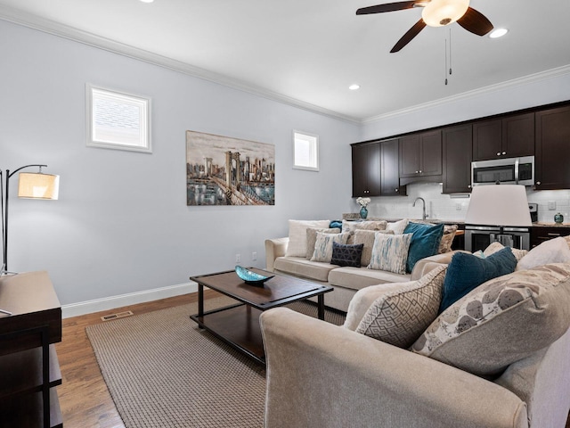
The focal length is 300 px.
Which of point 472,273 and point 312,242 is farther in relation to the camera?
point 312,242

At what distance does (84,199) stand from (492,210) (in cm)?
364

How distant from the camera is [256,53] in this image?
3561 mm

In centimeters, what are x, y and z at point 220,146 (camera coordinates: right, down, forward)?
(-89, -93, 421)

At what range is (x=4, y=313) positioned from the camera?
4.14 feet

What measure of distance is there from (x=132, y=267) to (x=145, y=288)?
31cm

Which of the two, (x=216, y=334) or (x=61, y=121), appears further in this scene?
(x=61, y=121)

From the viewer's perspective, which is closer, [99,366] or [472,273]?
[472,273]

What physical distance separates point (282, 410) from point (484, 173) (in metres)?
4.65

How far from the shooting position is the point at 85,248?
10.5ft

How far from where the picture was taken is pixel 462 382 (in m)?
0.78

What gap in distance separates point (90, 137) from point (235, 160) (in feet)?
5.79

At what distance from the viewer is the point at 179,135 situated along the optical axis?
387 centimetres

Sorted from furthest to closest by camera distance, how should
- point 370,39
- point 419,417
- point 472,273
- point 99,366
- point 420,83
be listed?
point 420,83
point 370,39
point 99,366
point 472,273
point 419,417

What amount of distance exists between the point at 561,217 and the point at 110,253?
18.5 ft

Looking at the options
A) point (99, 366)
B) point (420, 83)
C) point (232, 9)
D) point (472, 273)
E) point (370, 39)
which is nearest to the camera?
point (472, 273)

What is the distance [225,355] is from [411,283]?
5.38ft

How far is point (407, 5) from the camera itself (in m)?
2.23

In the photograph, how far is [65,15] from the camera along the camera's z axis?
2.85 meters

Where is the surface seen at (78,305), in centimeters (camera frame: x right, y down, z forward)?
(-213, 94, 315)

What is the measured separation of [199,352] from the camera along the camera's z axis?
2344 millimetres

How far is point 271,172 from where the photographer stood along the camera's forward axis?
4793 mm

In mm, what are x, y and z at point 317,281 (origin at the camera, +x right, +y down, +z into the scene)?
(361, 746, 3377)
